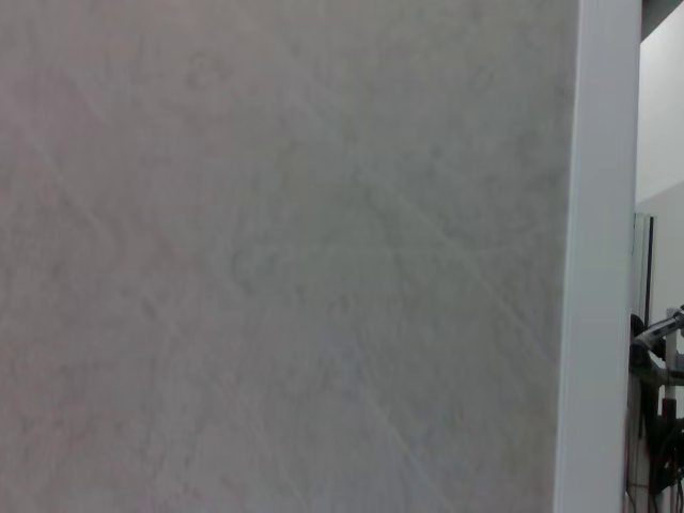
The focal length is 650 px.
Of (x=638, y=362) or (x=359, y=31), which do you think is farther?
(x=638, y=362)

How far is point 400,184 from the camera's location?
24.18 inches

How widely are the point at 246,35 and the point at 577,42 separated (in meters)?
0.32

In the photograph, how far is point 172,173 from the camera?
0.61m

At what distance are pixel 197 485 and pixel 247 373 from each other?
106 millimetres

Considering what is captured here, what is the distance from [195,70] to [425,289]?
30.3 cm

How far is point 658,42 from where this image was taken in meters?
3.72

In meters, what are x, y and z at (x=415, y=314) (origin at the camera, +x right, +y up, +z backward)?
(0.061, -0.053, -0.598)

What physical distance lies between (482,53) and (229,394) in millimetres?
401

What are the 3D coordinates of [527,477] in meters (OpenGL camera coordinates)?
(0.159, -0.196, -0.582)

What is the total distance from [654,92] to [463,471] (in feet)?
11.81

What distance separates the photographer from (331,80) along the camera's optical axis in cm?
62.3

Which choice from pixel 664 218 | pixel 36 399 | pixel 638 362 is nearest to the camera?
pixel 36 399

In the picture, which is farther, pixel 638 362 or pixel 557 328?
pixel 638 362

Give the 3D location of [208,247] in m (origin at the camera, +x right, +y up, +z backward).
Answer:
(-0.131, 0.010, -0.603)

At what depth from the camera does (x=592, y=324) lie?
0.59m

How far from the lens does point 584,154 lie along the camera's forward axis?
2.001 ft

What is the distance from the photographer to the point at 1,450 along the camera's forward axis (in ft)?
1.90

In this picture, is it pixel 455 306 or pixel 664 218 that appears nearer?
pixel 455 306

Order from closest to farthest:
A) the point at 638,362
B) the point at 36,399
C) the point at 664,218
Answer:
1. the point at 36,399
2. the point at 638,362
3. the point at 664,218

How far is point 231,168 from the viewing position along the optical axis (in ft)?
2.01

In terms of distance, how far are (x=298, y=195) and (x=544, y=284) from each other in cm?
24.4

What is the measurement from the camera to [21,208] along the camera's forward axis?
605mm
